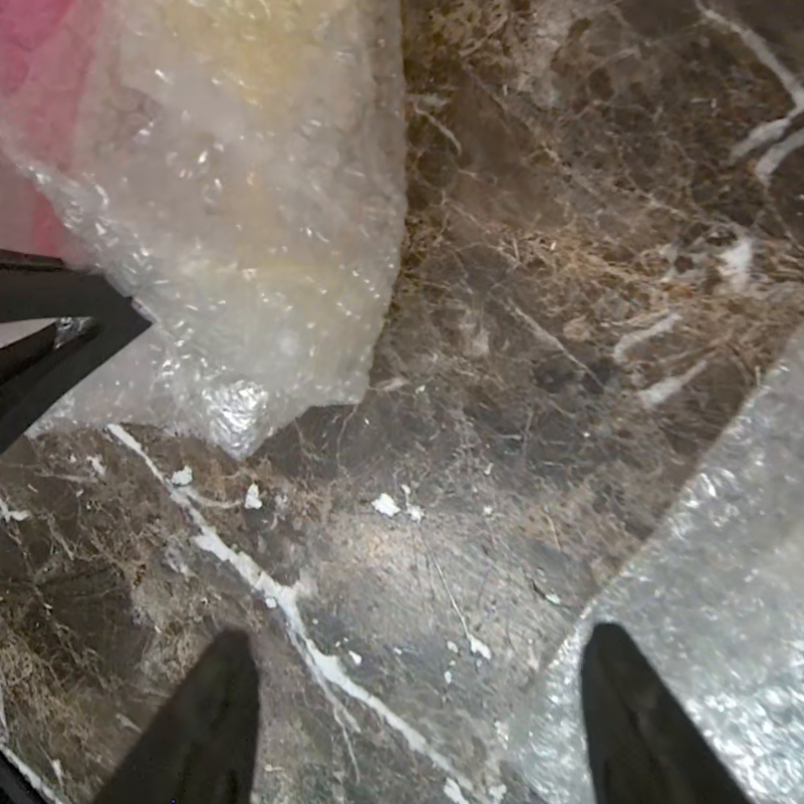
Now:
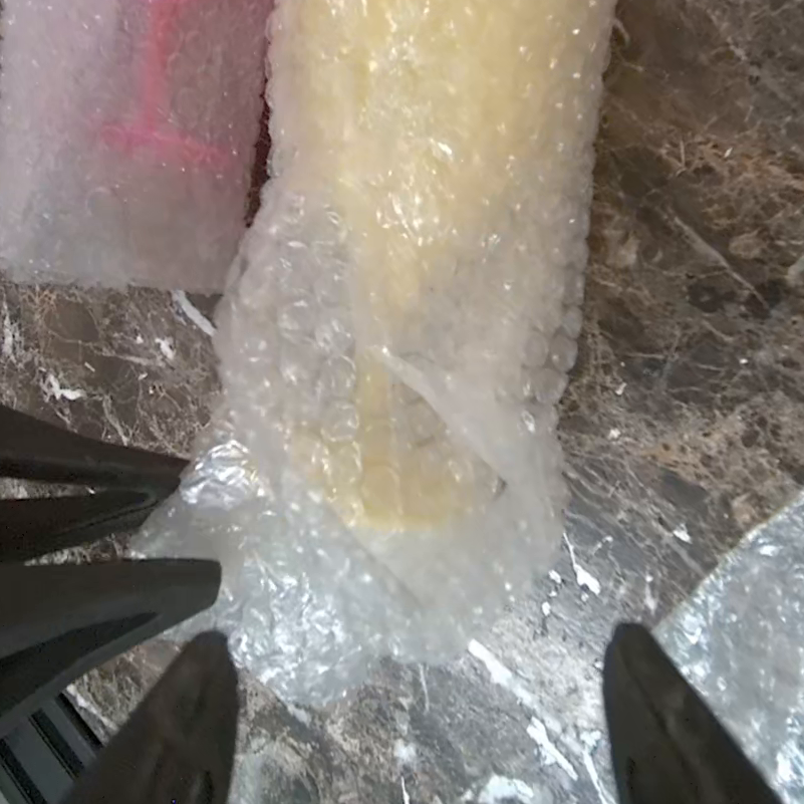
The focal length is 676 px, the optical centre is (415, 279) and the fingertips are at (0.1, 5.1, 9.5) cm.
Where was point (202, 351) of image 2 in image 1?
[129, 465]
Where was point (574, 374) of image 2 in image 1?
[448, 459]
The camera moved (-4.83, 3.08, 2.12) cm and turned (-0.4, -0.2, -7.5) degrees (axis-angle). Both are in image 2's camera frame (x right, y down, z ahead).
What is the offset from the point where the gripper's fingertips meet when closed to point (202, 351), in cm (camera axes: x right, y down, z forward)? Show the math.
Same point in image 1: (129, 465)
Lens distortion: small
Without the rotation = (129, 465) rotated by (0.4, 0.2, 7.5) degrees = (111, 421)
Disparity in x = 111 − 202 = -91 px
Pixels from centre = 111 − 415 = -304 px
Depth = (focal length × move right − pixels from centre × move ahead) / disparity = (676 × (-4.83) − (-304) × 2.12) / (-91) = (-3265.08 − (-644.48)) / (-91) = -2620.6 / (-91) = 28.8 cm
Right of the camera ≈ -9.1 cm
Down from the camera ≈ 2.9 cm
From the fingertips = (right, down, depth) − fingertips = (-9.1, 2.9, 28.8) − (0.1, 5.1, 9.5) = (-9.2, -2.2, 19.3) cm
Between the fingers? no
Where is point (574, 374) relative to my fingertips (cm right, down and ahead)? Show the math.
Same point in image 1: (448, 459)
Lens distortion: small
Without the rotation = (448, 459) rotated by (0.4, 0.2, 7.5) degrees = (427, 457)
Disparity in x = 427 − 574 = -147 px
Pixels from centre = 427 − 415 = 12 px
Depth = (focal length × move right − pixels from centre × move ahead) / disparity = (676 × (-4.83) − 12 × 2.12) / (-147) = (-3265.08 − 25.44) / (-147) = -3290.52 / (-147) = 22.4 cm
Right of the camera ≈ 5.3 cm
Down from the camera ≈ 2.9 cm
From the fingertips = (right, down, depth) − fingertips = (5.3, 2.9, 22.4) − (0.1, 5.1, 9.5) = (5.2, -2.2, 12.9) cm
Between the fingers? no
